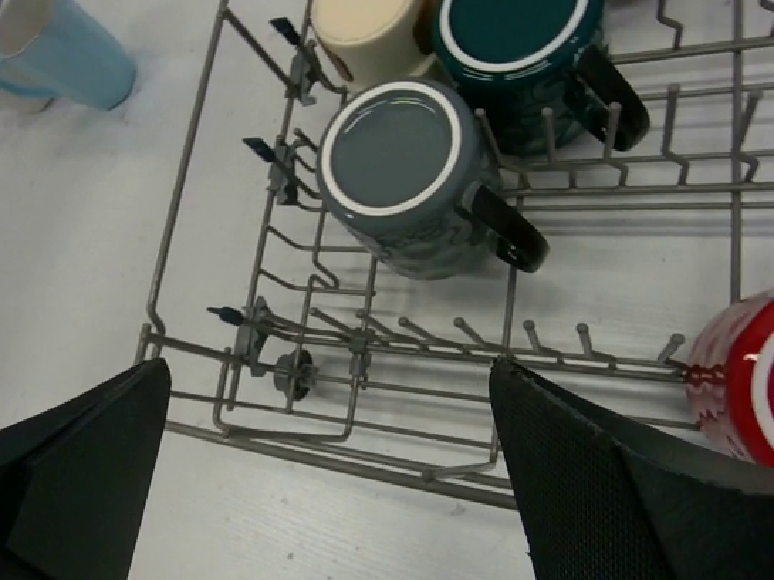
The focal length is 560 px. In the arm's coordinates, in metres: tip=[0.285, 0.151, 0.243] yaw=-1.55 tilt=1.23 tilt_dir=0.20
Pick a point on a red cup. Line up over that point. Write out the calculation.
Red cup: pixel (739, 378)
Spot straight below the gripper: (496, 423)
Offset right in the picture ≈ 0.108 m
Offset up in the picture ≈ 0.002 m
Picture right, in the arm's axes = (cos(yaw), sin(yaw)) = (cos(-1.55), sin(-1.55)) = (0.021, -1.000)
Picture up, in the arm's axes = (-sin(yaw), cos(yaw)) = (1.000, 0.021)
Move = offset right × picture right + offset up × picture up = 0.108 × (0.021, -1.000) + 0.002 × (1.000, 0.021) = (0.004, -0.108) m
Target = tip + move = (0.285, 0.151) + (0.004, -0.108) = (0.289, 0.043) m
Length of the move = √(0.004² + (-0.108)²) = 0.108 m
Lined up already (within 0.02 m)? 0.108 ≥ 0.02, so no
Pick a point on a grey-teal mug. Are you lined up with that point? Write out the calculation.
Grey-teal mug: pixel (405, 174)
Spot straight below the gripper: (496, 423)
Offset right in the picture ≈ -0.006 m
Offset up in the picture ≈ 0.105 m
Picture right, in the arm's axes = (cos(yaw), sin(yaw)) = (cos(-1.55), sin(-1.55)) = (0.021, -1.000)
Picture up, in the arm's axes = (-sin(yaw), cos(yaw)) = (1.000, 0.021)
Move = offset right × picture right + offset up × picture up = -0.006 × (0.021, -1.000) + 0.105 × (1.000, 0.021) = (0.105, 0.008) m
Target = tip + move = (0.285, 0.151) + (0.105, 0.008) = (0.390, 0.159) m
Length of the move = √(0.105² + 0.008²) = 0.105 m
Lined up (within 0.02 m)? 0.105 ≥ 0.02, so no
